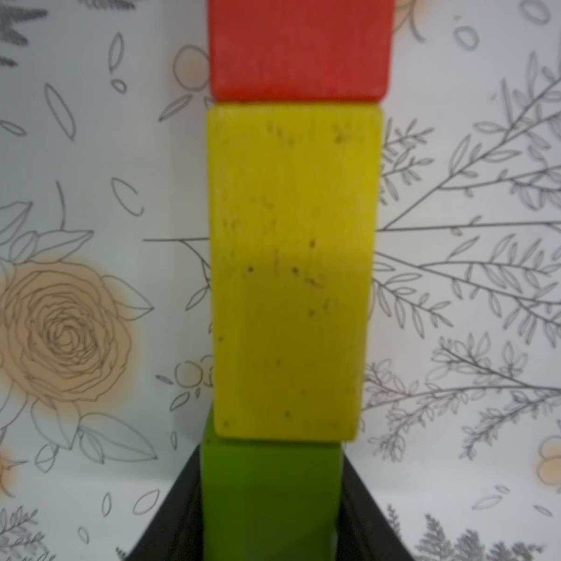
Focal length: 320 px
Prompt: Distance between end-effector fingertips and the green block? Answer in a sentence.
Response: The separation between the fingertips and the green block measures 0.029 metres.

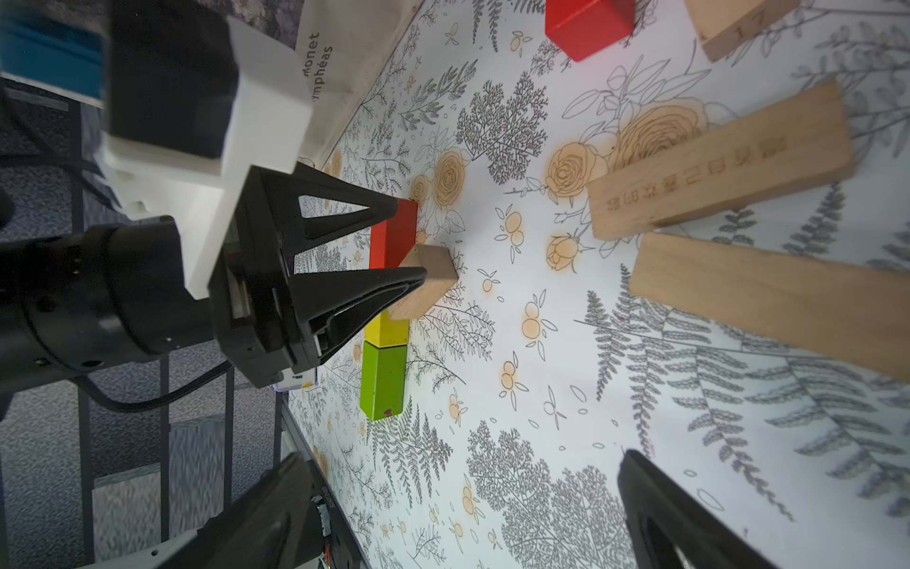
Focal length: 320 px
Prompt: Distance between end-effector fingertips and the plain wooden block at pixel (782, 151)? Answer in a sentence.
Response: The separation between the fingertips and the plain wooden block at pixel (782, 151) measures 0.133 metres.

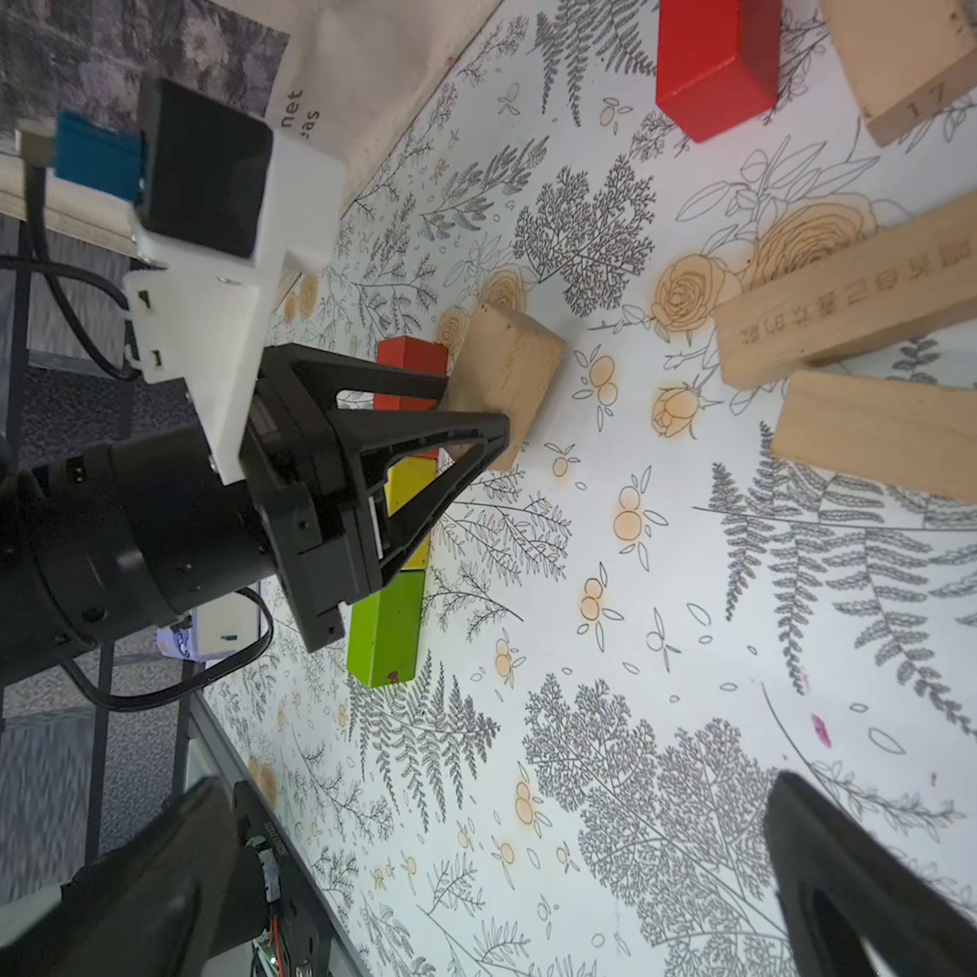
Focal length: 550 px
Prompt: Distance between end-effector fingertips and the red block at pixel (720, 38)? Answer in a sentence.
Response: The separation between the fingertips and the red block at pixel (720, 38) measures 0.205 metres.

